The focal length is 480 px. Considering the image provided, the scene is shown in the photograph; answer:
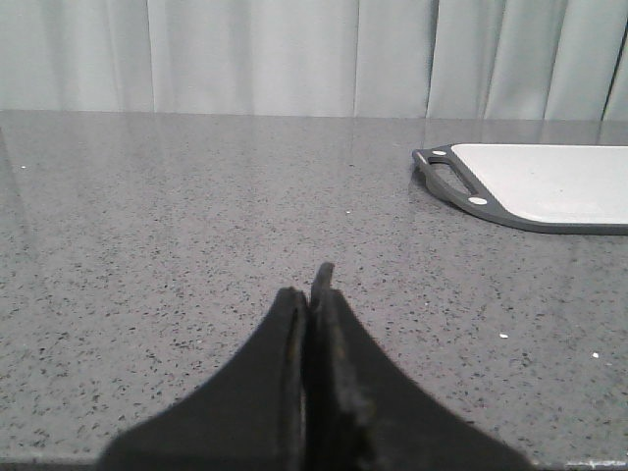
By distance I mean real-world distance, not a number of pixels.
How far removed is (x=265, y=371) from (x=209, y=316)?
197mm

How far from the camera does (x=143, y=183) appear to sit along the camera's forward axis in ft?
1.532

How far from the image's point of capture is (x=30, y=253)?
0.332 meters

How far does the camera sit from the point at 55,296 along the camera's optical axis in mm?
284

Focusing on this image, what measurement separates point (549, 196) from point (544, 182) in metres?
0.042

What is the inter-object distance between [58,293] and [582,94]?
30.57 inches

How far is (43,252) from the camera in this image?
33.4cm

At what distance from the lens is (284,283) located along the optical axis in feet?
0.989

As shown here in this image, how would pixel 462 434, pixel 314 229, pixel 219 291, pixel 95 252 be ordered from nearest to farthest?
pixel 462 434
pixel 219 291
pixel 95 252
pixel 314 229

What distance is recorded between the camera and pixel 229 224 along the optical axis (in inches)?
15.03

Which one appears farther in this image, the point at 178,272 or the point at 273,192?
the point at 273,192

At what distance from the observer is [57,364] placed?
9.08 inches

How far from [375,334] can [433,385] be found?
0.143ft

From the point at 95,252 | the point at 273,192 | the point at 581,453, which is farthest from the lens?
the point at 273,192

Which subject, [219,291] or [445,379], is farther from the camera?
[219,291]

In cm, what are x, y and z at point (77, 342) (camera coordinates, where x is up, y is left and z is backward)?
(-6.5, 12.0, -24.5)

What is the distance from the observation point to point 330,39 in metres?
0.726

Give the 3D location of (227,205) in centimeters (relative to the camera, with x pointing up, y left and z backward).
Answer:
(0.7, 7.6, -41.8)

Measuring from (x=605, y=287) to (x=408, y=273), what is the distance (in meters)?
0.121

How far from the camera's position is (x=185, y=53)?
73.4 cm

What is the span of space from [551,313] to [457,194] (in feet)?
0.541

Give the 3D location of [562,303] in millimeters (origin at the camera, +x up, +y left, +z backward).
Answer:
(-53, -146, -286)

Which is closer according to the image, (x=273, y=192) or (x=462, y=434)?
(x=462, y=434)
